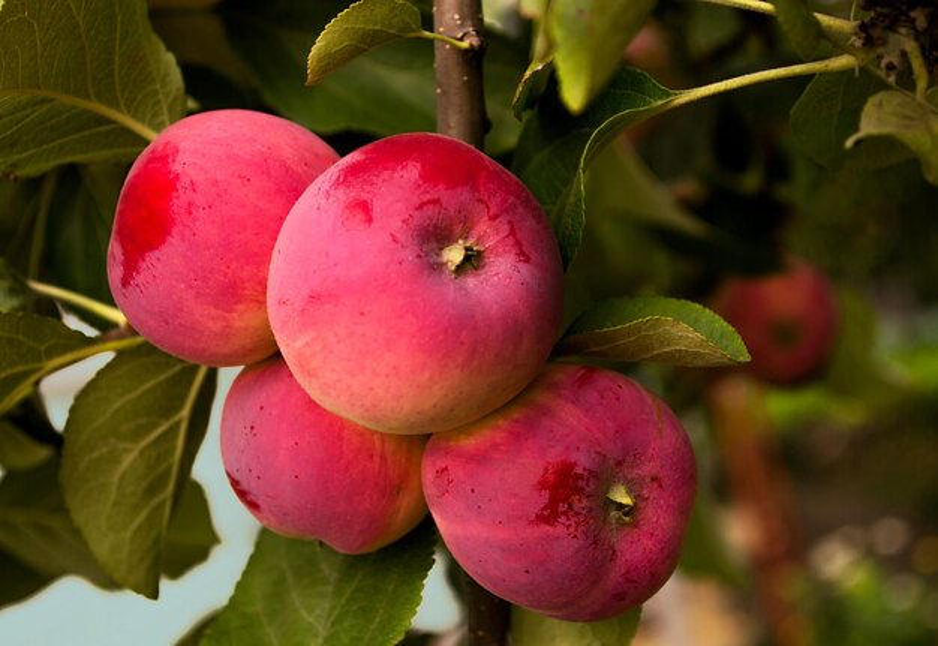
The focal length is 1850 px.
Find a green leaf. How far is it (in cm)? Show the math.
Location: (134, 459)
Edges: (113, 576), (152, 348)
Span in the image = sqrt((152 - 113)**2 + (576 - 348)**2) = 231 px
Actual span ~ 6.7 cm
Distance from the camera = focal length * actual span / span in the image = 1850 * 6.7 / 231 = 53.7 cm
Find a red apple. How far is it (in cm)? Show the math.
Location: (415, 287)
Edges: (352, 418), (478, 152)
Span in the image = sqrt((478 - 352)**2 + (418 - 152)**2) = 294 px
Actual span ~ 7.1 cm
Distance from the camera = focal length * actual span / span in the image = 1850 * 7.1 / 294 = 44.7 cm
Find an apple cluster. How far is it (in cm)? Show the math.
Location: (400, 357)
Edges: (144, 150), (670, 573)
Span in the image = sqrt((670 - 144)**2 + (573 - 150)**2) = 675 px
Actual span ~ 16.8 cm
Distance from the camera = focal length * actual span / span in the image = 1850 * 16.8 / 675 = 46.0 cm
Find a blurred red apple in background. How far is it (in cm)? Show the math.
Location: (782, 321)
Edges: (748, 278), (820, 369)
Span in the image = sqrt((820 - 748)**2 + (369 - 278)**2) = 116 px
Actual span ~ 5.7 cm
Distance from the camera = focal length * actual span / span in the image = 1850 * 5.7 / 116 = 90.9 cm
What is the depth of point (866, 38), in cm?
46.5
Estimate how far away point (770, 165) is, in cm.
84.8
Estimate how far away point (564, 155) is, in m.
0.495
